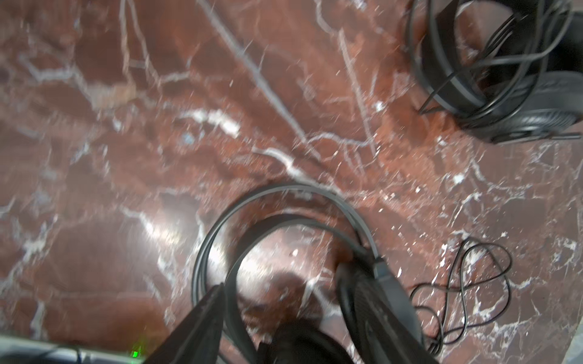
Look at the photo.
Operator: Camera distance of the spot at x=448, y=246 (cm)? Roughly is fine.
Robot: Looks like 32cm.
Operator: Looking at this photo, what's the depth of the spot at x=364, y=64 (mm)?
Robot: About 239mm from the camera.
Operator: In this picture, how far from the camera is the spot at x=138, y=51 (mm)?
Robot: About 176mm from the camera.
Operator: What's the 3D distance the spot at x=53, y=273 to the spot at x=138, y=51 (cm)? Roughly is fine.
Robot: That's roughly 20cm.
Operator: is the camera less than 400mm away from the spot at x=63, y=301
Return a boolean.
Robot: true
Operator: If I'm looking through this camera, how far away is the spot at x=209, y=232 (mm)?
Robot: Roughly 212mm.
